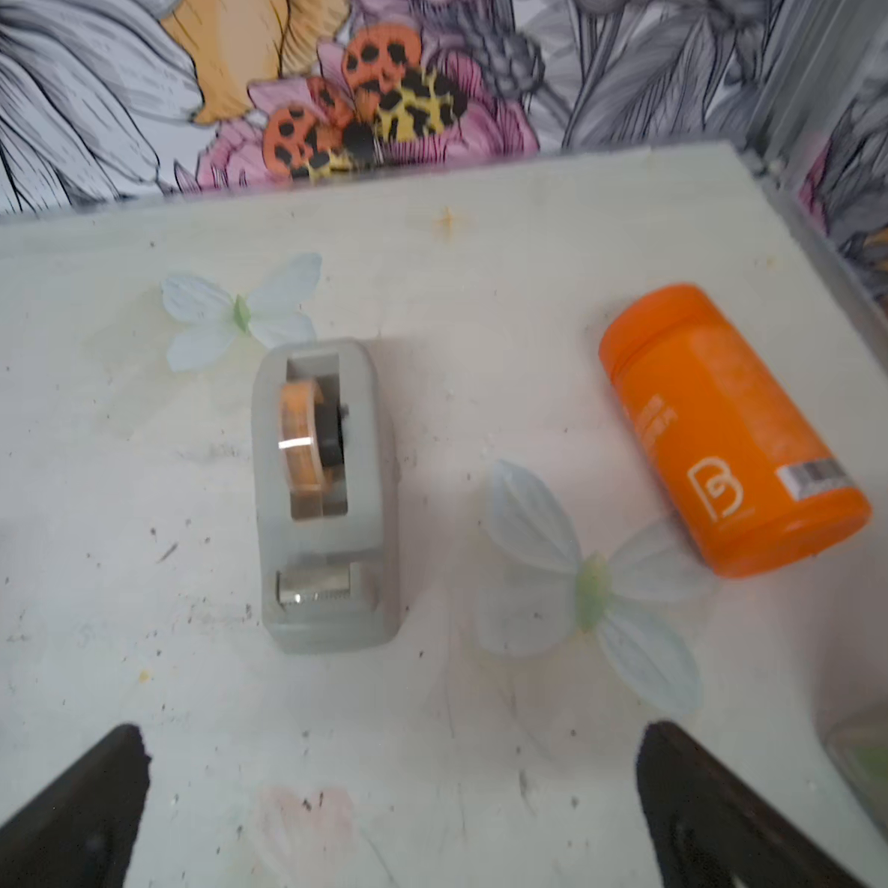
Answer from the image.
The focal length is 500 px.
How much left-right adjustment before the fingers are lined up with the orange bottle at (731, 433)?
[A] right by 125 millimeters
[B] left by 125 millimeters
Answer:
[A] right by 125 millimeters
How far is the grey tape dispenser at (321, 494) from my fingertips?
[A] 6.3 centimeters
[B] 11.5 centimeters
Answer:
[B] 11.5 centimeters
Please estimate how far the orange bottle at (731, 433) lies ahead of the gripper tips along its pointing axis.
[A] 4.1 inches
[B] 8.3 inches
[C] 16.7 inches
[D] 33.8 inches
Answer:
[A] 4.1 inches
